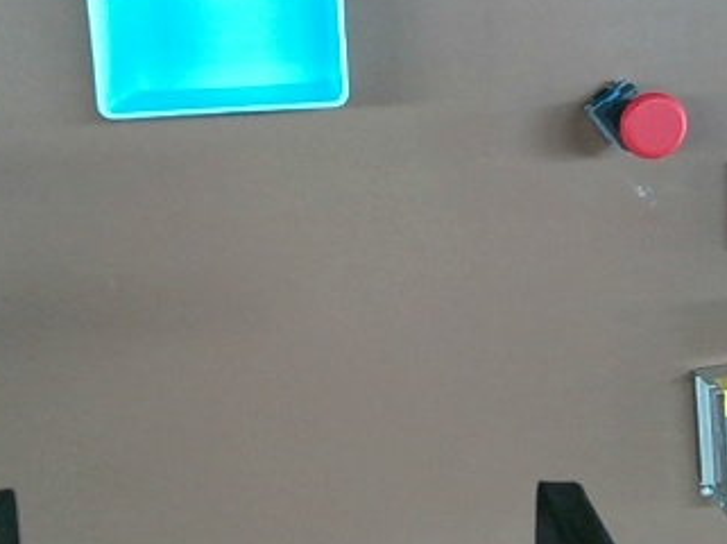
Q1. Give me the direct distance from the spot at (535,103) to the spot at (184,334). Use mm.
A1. Roughly 283 millimeters.

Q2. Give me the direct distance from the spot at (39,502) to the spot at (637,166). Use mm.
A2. Roughly 477 millimeters.

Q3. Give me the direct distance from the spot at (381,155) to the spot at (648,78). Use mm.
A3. Roughly 183 millimeters.

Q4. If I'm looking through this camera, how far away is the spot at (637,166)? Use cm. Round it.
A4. The depth is 59 centimeters.

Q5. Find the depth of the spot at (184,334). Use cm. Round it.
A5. About 61 centimeters.

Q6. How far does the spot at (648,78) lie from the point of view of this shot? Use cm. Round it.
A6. Close to 57 centimeters.

